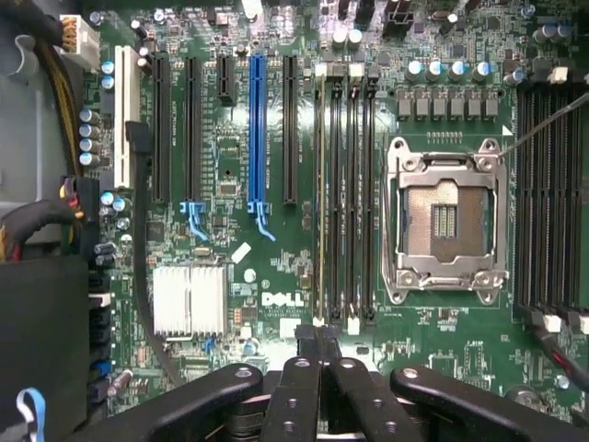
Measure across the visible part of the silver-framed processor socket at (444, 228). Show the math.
Real span ~ 8.4 cm
Edges: (444, 152), (444, 290)
Span in pixels = 290 - 152 = 138 px
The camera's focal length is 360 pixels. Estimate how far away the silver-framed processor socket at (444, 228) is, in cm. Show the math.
Depth = focal length * real span / span in pixels = 360 * 8.4 / 138 = 21.9 cm
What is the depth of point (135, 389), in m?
0.23
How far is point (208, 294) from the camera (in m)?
0.22
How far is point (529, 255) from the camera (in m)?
0.22
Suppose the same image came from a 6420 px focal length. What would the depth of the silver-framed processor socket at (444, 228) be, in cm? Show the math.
Depth = focal length * real span / span in pixels = 6420 * 8.4 / 138 = 390.8 cm
